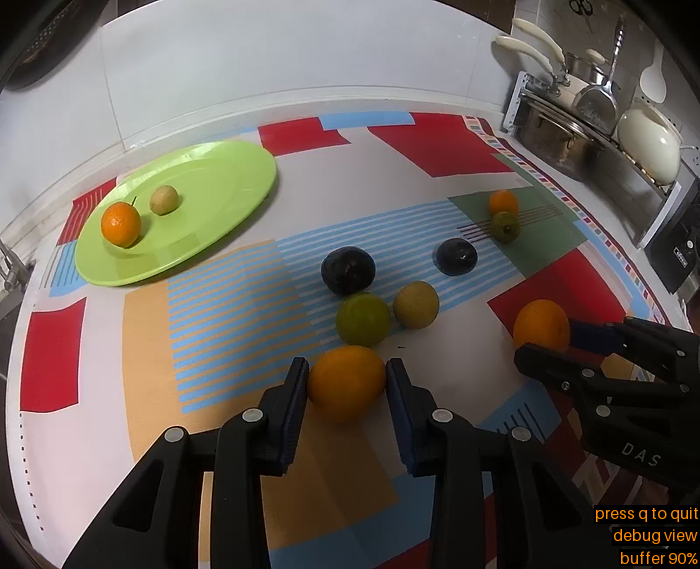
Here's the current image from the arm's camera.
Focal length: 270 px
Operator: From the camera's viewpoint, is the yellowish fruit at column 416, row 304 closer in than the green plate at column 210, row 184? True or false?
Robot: true
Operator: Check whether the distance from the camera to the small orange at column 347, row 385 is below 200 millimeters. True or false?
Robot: true
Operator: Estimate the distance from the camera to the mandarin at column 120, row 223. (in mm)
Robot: 149
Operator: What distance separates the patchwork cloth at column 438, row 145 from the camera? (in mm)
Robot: 317
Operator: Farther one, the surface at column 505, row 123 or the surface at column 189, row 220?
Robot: surface at column 505, row 123
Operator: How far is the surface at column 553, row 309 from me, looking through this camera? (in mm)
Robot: 122
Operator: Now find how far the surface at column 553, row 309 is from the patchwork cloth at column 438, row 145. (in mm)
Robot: 294
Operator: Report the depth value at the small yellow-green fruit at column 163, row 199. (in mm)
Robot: 181
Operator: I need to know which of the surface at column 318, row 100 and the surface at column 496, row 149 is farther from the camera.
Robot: surface at column 496, row 149
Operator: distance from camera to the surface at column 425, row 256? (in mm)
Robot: 185
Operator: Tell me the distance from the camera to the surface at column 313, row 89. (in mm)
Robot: 290
